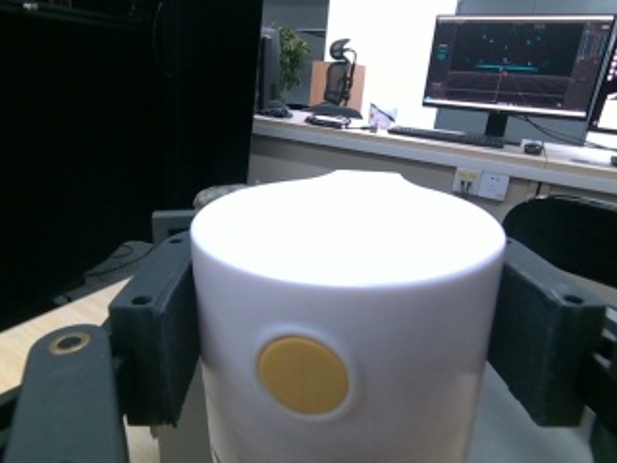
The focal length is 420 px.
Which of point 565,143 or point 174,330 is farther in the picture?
point 565,143

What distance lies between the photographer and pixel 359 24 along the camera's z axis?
325.2 cm

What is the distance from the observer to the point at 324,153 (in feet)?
5.59

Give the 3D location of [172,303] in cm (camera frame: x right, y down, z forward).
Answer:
(-2.5, 1.3, 7.6)

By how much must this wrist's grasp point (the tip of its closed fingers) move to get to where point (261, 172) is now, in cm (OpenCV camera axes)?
(-21.8, -26.9, 176.2)

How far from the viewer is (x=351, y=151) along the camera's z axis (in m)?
1.65

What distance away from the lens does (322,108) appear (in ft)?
7.20

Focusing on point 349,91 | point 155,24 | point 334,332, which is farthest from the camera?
point 349,91

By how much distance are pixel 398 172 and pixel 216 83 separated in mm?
741

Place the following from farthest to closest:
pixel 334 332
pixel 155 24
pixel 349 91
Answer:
pixel 349 91, pixel 155 24, pixel 334 332

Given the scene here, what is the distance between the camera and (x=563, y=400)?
0.07 meters

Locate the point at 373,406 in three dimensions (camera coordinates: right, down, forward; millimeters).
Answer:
(10, 28, 66)

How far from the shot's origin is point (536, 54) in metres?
1.57

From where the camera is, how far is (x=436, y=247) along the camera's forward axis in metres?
0.07

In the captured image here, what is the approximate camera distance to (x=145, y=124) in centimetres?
159.3

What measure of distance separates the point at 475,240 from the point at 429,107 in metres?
1.87

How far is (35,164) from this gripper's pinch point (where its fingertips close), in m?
1.50

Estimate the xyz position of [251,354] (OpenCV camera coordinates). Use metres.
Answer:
(-0.009, 0.020, 0.068)

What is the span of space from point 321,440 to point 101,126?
161.9cm

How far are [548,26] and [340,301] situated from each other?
186.3cm

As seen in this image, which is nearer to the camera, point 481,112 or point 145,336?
point 145,336

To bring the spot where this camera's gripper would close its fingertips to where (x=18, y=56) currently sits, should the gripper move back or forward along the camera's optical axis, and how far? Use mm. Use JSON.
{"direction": "forward", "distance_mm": 1073}

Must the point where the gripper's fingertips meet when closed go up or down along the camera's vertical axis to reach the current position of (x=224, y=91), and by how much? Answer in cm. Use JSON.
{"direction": "up", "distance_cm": 51.4}

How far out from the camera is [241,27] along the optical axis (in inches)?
56.32

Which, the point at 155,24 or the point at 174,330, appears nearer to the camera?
the point at 174,330

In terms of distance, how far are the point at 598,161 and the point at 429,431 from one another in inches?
66.46
